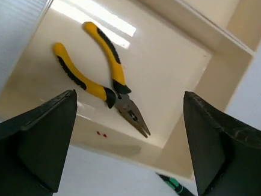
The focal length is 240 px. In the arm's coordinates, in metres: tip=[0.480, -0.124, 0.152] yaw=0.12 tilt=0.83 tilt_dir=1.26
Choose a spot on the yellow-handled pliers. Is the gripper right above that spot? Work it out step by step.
Yellow-handled pliers: at (95, 89)
Going straight down, the gripper lands at: (84, 68)
Error right in the picture ≈ 0.010 m
Error up in the picture ≈ -0.022 m
Picture right, in the arm's axes = (cos(yaw), sin(yaw)) = (cos(0.12), sin(0.12)) = (0.993, 0.120)
Picture up, in the arm's axes = (-sin(yaw), cos(yaw)) = (-0.120, 0.993)
Move = error right × picture right + error up × picture up = 0.010 × (0.993, 0.120) + (-0.022) × (-0.120, 0.993) = (0.013, -0.021) m
Target = tip + move = (0.480, -0.124) + (0.013, -0.021) = (0.493, -0.145) m
Distance to move = √(0.013² + (-0.021)²) = 0.025 m
Lined up (within 0.02 m)? 0.025 ≥ 0.02, so no
